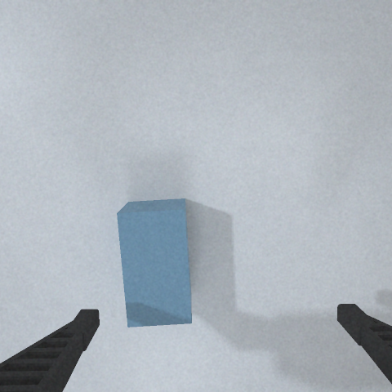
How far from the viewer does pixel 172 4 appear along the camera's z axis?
0.187 meters

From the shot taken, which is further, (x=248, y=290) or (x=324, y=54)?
(x=248, y=290)

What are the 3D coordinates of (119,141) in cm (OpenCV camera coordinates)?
(-4.4, -3.1, 19.8)

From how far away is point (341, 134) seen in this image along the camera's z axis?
19.9 centimetres

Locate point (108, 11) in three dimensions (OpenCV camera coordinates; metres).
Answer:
(-0.047, -0.100, 0.187)

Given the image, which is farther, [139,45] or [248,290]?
[248,290]

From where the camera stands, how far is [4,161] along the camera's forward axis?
0.650 feet

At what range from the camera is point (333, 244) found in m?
0.210

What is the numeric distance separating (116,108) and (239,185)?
0.084 metres

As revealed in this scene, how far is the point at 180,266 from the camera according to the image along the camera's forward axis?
175 mm

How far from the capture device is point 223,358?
22.0cm

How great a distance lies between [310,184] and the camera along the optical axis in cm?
20.4

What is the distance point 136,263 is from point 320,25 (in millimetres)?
163

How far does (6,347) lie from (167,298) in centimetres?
12.0

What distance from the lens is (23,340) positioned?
0.708ft

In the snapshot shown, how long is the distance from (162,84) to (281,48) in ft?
0.228
